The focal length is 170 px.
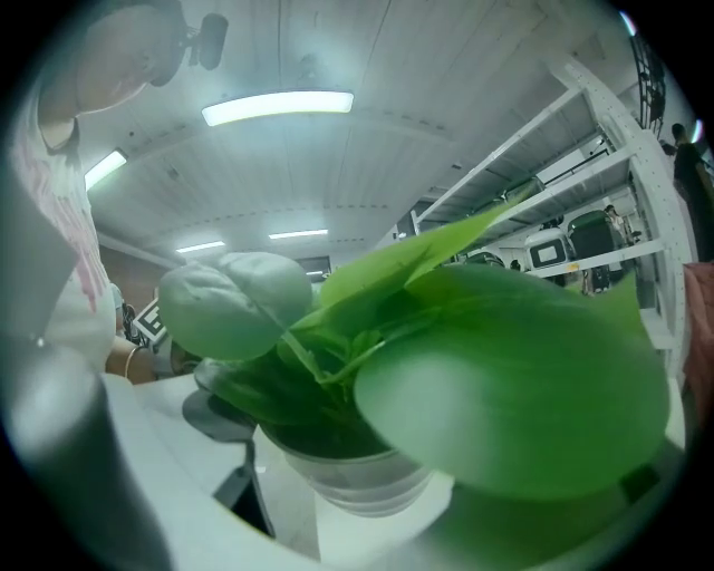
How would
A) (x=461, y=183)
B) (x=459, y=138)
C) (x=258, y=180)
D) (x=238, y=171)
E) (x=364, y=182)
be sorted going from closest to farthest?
(x=461, y=183), (x=459, y=138), (x=238, y=171), (x=258, y=180), (x=364, y=182)

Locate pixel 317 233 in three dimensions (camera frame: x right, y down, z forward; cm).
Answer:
(-75.7, -97.4, 319.6)

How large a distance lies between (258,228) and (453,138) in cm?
362.0

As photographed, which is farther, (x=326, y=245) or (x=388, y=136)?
(x=326, y=245)

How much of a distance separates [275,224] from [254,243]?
1073mm

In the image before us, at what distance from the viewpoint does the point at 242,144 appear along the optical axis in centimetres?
131.1

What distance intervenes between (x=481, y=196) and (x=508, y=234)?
449mm

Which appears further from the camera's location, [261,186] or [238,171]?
[261,186]

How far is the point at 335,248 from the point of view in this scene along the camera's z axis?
4692mm

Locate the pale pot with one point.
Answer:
[351, 486]

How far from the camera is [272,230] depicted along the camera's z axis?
131.70 inches

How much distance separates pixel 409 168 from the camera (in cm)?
218.7

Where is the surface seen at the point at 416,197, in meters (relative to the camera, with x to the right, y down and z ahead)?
(1.055, -1.477, 2.644)

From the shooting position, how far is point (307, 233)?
10.210 ft

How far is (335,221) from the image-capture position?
3.52 metres

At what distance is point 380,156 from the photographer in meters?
1.91

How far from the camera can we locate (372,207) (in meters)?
3.21

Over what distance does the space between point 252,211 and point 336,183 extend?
1.56 meters
